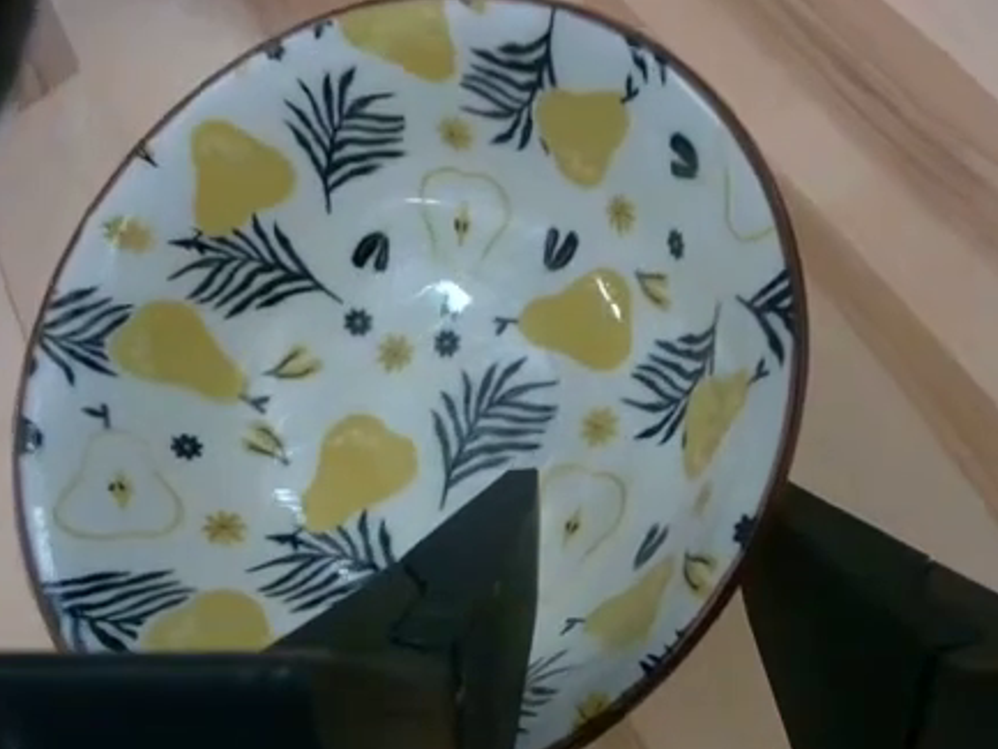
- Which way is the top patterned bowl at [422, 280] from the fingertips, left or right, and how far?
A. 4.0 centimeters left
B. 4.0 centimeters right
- A.
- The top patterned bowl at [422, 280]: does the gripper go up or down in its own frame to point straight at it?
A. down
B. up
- B.
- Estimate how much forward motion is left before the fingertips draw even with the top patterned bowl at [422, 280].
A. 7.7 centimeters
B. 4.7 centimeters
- B.
